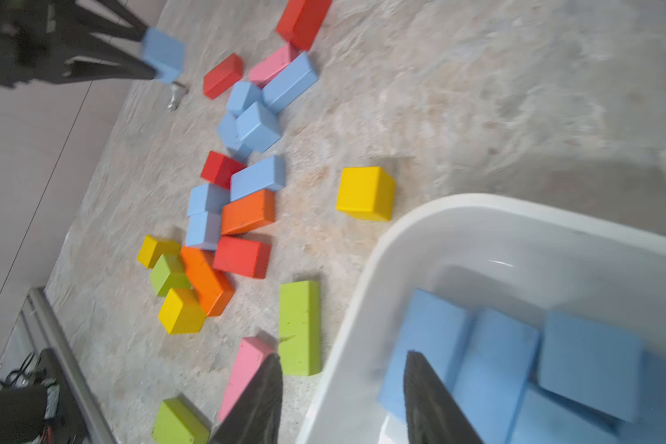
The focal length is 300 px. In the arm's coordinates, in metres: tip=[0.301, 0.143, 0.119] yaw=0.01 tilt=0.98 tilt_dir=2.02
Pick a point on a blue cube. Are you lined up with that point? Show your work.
Blue cube: pixel (591, 355)
Spot straight below the gripper: (440, 348)
Offset right in the picture: about 0.070 m
Offset up in the picture: about 0.001 m
Picture right, in the arm's axes = (cos(yaw), sin(yaw)) = (cos(0.01), sin(0.01)) = (1.000, 0.010)
Picture up, in the arm's axes = (-sin(yaw), cos(yaw)) = (-0.010, 1.000)
Move = offset right * picture right + offset up * picture up = 0.070 * (1.000, 0.010) + 0.001 * (-0.010, 1.000) = (0.070, 0.002) m
New position = tip + move = (0.301, 0.143) + (0.070, 0.002) = (0.371, 0.145) m
Distance to move = sqrt(0.070^2 + 0.002^2) = 0.070 m
Lined up (within 0.02 m)? 0.070 >= 0.02, so no
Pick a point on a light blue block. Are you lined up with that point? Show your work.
Light blue block: pixel (437, 322)
Spot straight below the gripper: (440, 348)
Offset right in the picture: about 0.009 m
Offset up in the picture: about 0.013 m
Picture right, in the arm's axes = (cos(yaw), sin(yaw)) = (cos(0.01), sin(0.01)) = (1.000, 0.010)
Picture up, in the arm's axes = (-sin(yaw), cos(yaw)) = (-0.010, 1.000)
Move = offset right * picture right + offset up * picture up = 0.009 * (1.000, 0.010) + 0.013 * (-0.010, 1.000) = (0.009, 0.013) m
New position = tip + move = (0.301, 0.143) + (0.009, 0.013) = (0.310, 0.156) m
Distance to move = sqrt(0.009^2 + 0.013^2) = 0.016 m
Lined up (within 0.02 m)? 0.016 < 0.02, so yes
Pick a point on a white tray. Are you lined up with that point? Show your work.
White tray: pixel (520, 258)
Spot straight below the gripper: (440, 348)
Offset right in the picture: about 0.051 m
Offset up in the picture: about 0.044 m
Picture right, in the arm's axes = (cos(yaw), sin(yaw)) = (cos(0.01), sin(0.01)) = (1.000, 0.010)
Picture up, in the arm's axes = (-sin(yaw), cos(yaw)) = (-0.010, 1.000)
Move = offset right * picture right + offset up * picture up = 0.051 * (1.000, 0.010) + 0.044 * (-0.010, 1.000) = (0.051, 0.045) m
New position = tip + move = (0.301, 0.143) + (0.051, 0.045) = (0.352, 0.188) m
Distance to move = sqrt(0.051^2 + 0.045^2) = 0.068 m
Lined up (within 0.02 m)? 0.068 >= 0.02, so no
